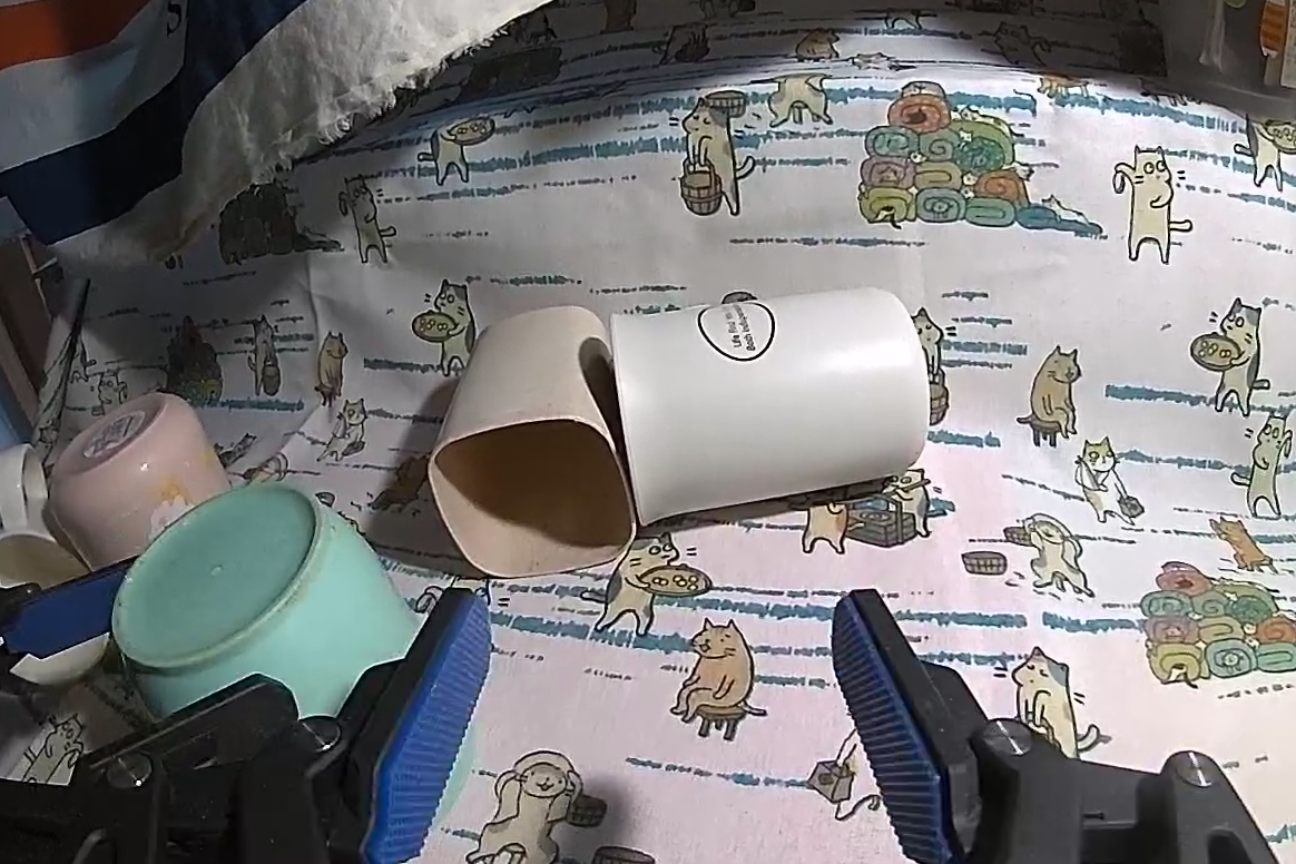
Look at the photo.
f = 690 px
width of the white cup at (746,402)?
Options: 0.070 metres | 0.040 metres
0.070 metres
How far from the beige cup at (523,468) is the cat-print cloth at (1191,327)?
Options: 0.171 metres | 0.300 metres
0.300 metres
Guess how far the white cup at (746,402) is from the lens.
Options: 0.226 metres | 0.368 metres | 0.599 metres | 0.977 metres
0.226 metres
